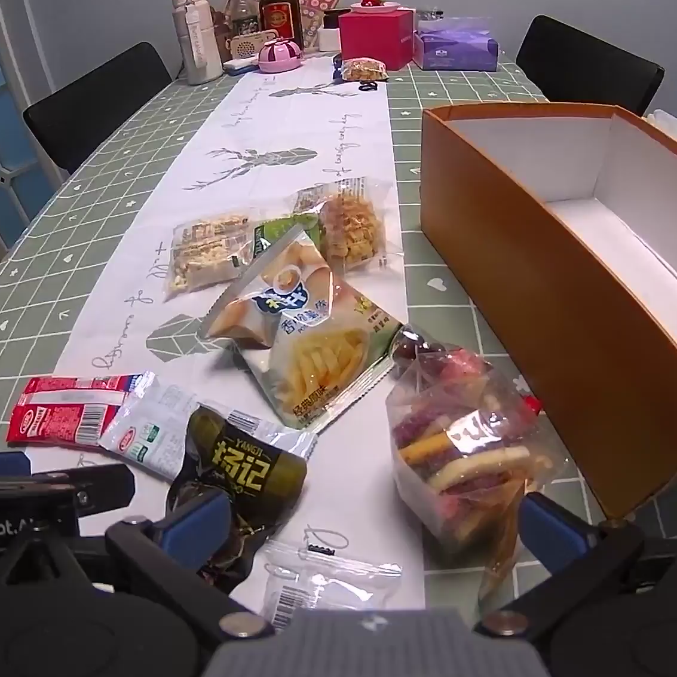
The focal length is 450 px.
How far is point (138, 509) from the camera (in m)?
0.243
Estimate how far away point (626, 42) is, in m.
0.780
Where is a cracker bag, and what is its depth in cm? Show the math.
Position in the image: (314, 343)
Opposite edges: (257, 379), (350, 287)
Size in the image = √((350 - 257)² + (379 - 287)²) = 131 px
Real size ≈ 8.3 cm
Distance from the camera = focal length × real size / size in the image = 450 × 8.3 / 131 = 28.5 cm
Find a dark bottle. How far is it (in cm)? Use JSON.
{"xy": [281, 16], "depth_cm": 76.9}
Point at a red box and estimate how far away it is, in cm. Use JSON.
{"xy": [367, 35], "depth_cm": 64.2}
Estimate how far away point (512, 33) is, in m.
0.816
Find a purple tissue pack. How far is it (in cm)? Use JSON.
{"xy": [450, 43], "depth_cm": 64.3}
